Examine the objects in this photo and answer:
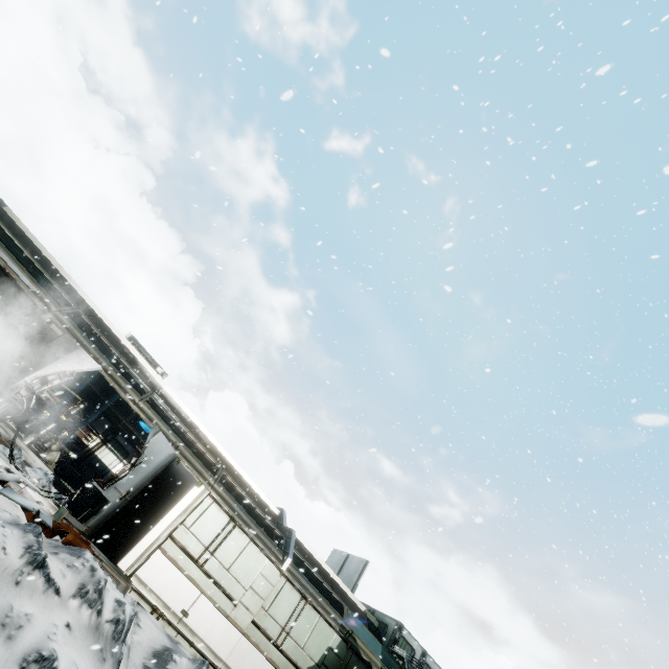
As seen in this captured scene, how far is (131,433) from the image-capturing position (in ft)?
51.9

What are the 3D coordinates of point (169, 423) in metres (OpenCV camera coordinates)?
(-7.39, 4.01, 15.01)

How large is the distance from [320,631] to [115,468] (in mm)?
11646

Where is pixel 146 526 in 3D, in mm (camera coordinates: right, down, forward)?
(-5276, 5394, 9406)

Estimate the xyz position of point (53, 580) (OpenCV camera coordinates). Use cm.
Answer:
(-454, 398, 541)

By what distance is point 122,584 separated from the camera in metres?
8.13

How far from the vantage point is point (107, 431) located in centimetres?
1620

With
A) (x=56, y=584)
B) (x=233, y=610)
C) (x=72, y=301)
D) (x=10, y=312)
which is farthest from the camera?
(x=72, y=301)

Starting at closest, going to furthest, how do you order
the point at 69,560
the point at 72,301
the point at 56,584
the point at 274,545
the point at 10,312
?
1. the point at 56,584
2. the point at 69,560
3. the point at 10,312
4. the point at 72,301
5. the point at 274,545

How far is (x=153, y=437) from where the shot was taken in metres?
9.35

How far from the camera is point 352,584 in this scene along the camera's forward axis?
1822 centimetres

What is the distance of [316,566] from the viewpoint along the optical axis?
46.2ft

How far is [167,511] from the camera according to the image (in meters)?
9.77

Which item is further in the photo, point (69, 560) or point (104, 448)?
point (104, 448)

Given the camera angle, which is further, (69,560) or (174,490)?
(174,490)

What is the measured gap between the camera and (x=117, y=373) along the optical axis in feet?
34.6

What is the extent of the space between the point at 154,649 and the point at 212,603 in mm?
2355

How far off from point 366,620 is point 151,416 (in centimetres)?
1294

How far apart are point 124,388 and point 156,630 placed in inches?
251

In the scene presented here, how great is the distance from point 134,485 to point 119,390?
2.82 metres

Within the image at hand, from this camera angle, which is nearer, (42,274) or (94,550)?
(94,550)

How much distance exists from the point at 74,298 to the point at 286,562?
11.9 m

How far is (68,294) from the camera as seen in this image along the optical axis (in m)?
11.9
